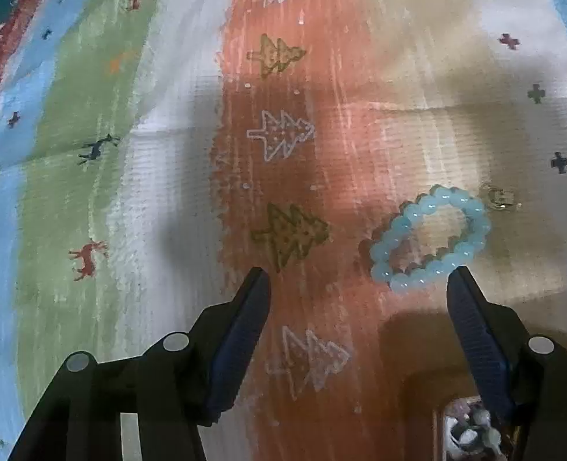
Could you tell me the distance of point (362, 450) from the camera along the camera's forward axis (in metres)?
0.16

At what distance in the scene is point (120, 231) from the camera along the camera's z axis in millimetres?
214

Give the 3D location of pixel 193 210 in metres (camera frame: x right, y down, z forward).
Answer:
(-0.054, -0.011, 0.210)

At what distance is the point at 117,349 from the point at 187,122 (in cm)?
15.2

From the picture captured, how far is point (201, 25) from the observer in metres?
0.25

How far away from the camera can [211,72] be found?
236mm

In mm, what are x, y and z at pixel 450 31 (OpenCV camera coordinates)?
(125, -155, 225)

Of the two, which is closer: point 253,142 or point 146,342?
point 146,342

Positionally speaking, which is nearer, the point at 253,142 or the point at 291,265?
the point at 291,265

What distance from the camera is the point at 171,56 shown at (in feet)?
0.81

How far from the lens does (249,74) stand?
0.761 ft

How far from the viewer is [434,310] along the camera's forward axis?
7.12 inches

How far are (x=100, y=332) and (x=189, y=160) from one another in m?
0.12

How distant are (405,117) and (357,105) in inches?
1.29

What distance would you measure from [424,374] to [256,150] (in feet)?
0.54

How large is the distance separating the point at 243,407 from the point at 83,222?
6.17 inches

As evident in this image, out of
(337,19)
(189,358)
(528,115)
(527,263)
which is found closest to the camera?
(189,358)

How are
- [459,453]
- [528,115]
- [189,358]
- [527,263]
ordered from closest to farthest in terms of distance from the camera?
[189,358], [459,453], [527,263], [528,115]

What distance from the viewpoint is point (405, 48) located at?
0.742 ft

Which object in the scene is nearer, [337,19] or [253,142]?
[253,142]

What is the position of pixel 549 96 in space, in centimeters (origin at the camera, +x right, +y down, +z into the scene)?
(19.7, -9.8, 19.9)

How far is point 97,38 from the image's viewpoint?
10.64 inches

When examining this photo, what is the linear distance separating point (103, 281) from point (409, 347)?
0.19 meters
